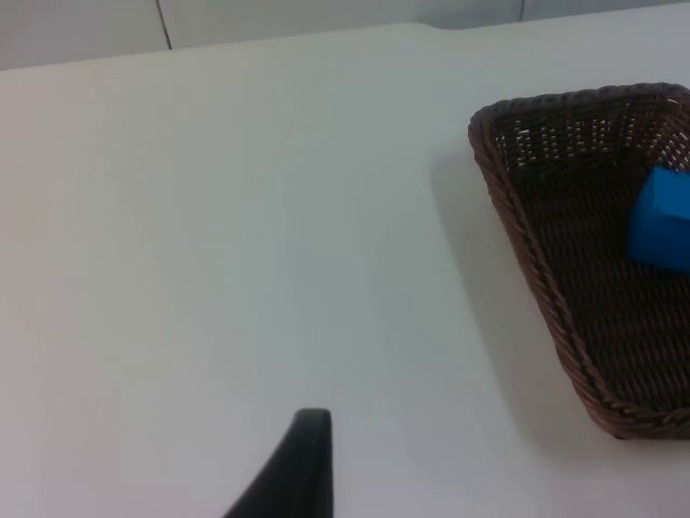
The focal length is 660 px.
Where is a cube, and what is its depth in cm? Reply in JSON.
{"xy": [660, 221], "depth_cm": 45.8}
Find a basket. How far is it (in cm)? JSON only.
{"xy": [582, 99], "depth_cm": 53.8}
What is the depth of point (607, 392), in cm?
37.1
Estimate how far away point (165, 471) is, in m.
0.42
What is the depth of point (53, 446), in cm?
43.0
